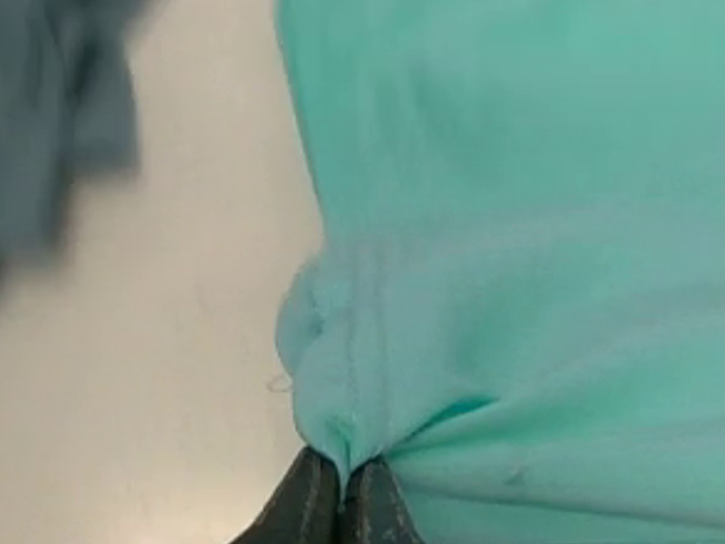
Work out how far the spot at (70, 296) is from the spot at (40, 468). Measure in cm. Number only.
7.3
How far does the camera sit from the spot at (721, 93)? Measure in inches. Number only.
16.4
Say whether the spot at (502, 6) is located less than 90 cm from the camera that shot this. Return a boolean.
True
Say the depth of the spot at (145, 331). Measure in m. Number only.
0.412
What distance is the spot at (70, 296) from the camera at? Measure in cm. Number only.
41.7
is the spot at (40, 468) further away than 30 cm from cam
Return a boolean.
True
